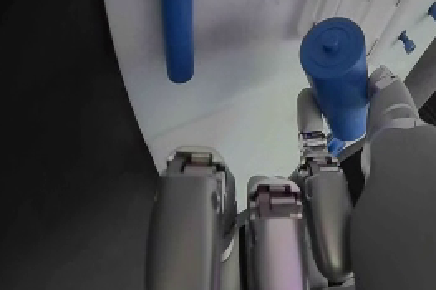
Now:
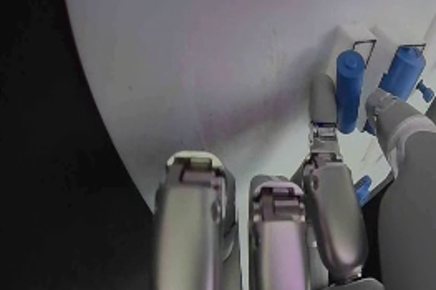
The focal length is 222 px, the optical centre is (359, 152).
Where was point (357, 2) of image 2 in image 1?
out of view
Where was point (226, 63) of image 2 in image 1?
out of view
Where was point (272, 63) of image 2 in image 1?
out of view
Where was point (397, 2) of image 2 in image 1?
out of view
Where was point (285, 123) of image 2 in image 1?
[267, 31]
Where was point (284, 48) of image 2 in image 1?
out of view
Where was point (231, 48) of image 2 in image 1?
out of view
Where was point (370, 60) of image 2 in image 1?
out of view
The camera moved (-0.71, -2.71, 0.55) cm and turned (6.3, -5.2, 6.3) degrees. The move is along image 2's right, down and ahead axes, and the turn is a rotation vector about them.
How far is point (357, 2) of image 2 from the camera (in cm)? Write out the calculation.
Match in image 1: out of view, so can't triangulate
Estimated depth: about 11.2 cm
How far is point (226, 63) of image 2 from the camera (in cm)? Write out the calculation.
Match in image 1: out of view, so can't triangulate
Estimated depth: about 8.0 cm
